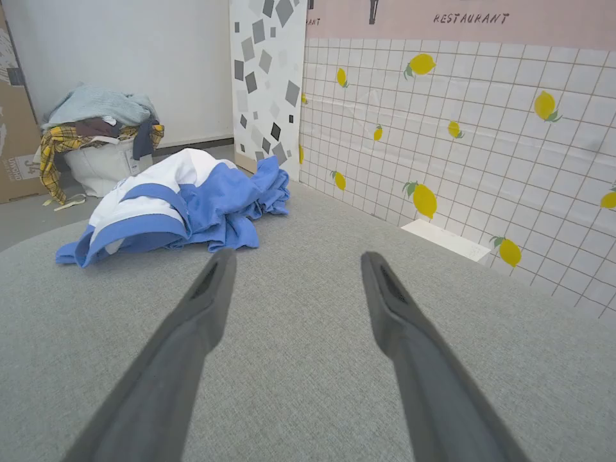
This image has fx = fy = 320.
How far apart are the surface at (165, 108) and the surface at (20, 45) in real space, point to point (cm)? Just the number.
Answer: 67
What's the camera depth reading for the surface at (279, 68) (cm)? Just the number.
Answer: 124
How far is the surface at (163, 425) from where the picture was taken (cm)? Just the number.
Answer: 6
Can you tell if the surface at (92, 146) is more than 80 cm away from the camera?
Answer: yes
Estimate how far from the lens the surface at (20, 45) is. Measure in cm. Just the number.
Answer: 121
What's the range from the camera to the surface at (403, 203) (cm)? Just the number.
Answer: 102
